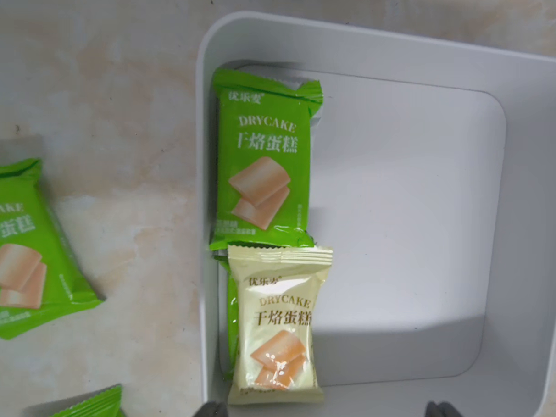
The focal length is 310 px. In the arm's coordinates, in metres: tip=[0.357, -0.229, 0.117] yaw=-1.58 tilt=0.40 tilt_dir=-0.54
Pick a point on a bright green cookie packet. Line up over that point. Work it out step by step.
Bright green cookie packet: at (262, 159)
Spot straight below the gripper: (287, 318)
Offset right in the picture ≈ -0.011 m
Offset up in the picture ≈ 0.075 m
Picture right, in the arm's axes = (cos(yaw), sin(yaw)) = (cos(-1.58), sin(-1.58)) = (-0.009, -1.000)
Picture up, in the arm's axes = (-sin(yaw), cos(yaw)) = (1.000, -0.009)
Move = offset right × picture right + offset up × picture up = -0.011 × (-0.009, -1.000) + 0.075 × (1.000, -0.009) = (0.075, 0.010) m
New position = tip + move = (0.357, -0.229) + (0.075, 0.010) = (0.432, -0.219) m
Distance to move = √(0.075² + 0.010²) = 0.076 m
Already lined up (within 0.02 m)? 0.076 ≥ 0.02, so no
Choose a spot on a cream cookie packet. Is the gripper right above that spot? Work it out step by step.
Cream cookie packet: at (278, 327)
Spot straight below the gripper: (287, 318)
Offset right in the picture ≈ -0.005 m
Offset up in the picture ≈ -0.004 m
Picture right, in the arm's axes = (cos(yaw), sin(yaw)) = (cos(-1.58), sin(-1.58)) = (-0.009, -1.000)
Picture up, in the arm's axes = (-sin(yaw), cos(yaw)) = (1.000, -0.009)
Move = offset right × picture right + offset up × picture up = -0.005 × (-0.009, -1.000) + (-0.004) × (1.000, -0.009) = (-0.004, 0.005) m
New position = tip + move = (0.357, -0.229) + (-0.004, 0.005) = (0.353, -0.224) m
Distance to move = √((-0.004)² + 0.005²) = 0.006 m
Lined up (within 0.02 m)? 0.006 < 0.02, so yes
